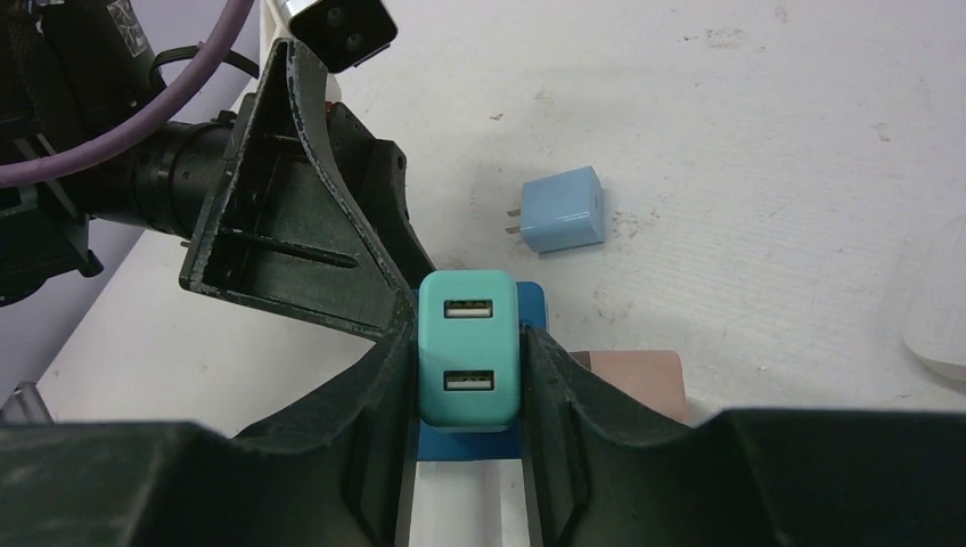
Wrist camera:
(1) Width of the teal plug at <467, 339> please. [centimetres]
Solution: That'd be about 2.5 centimetres.
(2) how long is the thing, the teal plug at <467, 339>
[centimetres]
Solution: Roughly 4.0 centimetres.
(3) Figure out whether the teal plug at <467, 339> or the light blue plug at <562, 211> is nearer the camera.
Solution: Looks like the teal plug.
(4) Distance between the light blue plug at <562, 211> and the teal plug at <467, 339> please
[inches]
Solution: approx 6.6 inches
